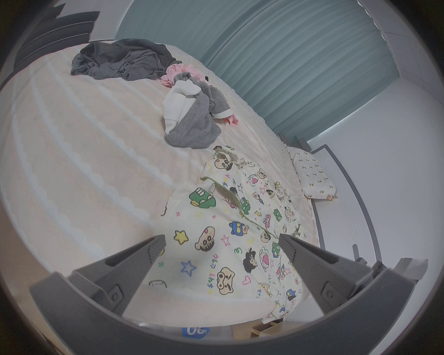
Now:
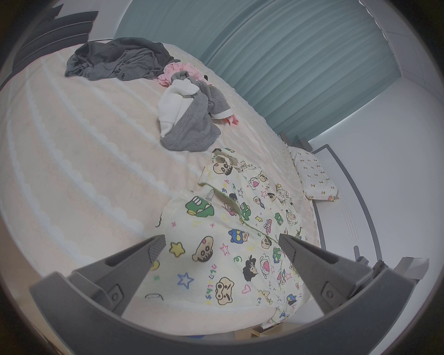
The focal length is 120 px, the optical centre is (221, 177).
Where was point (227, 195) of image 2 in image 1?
[228, 188]
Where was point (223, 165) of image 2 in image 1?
[223, 161]
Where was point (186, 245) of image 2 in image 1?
[189, 234]
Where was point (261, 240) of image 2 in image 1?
[261, 234]
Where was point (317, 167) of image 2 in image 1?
[315, 167]
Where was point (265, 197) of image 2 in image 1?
[264, 193]
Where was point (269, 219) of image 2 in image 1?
[268, 214]
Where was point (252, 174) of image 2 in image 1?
[251, 171]
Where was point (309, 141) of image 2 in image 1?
[307, 142]
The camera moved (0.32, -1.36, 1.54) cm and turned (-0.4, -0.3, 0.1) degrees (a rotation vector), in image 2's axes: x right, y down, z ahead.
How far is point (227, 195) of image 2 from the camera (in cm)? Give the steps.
In image 1: (228, 188)
Lens distortion: small
With the camera's turn undone = (228, 188) rotated by (0.4, 0.3, -0.1) degrees = (229, 187)
Disparity in y = 187 − 195 = -8 px, too small to triangulate
Estimated depth ≈ 24.1 cm
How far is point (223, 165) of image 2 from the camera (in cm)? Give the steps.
In image 1: (223, 161)
Lens distortion: small
With the camera's turn undone = (223, 161) rotated by (0.4, 0.3, -0.1) degrees = (224, 160)
Disparity in y = 160 − 165 = -5 px, too small to triangulate
Estimated depth ≈ 26.9 cm
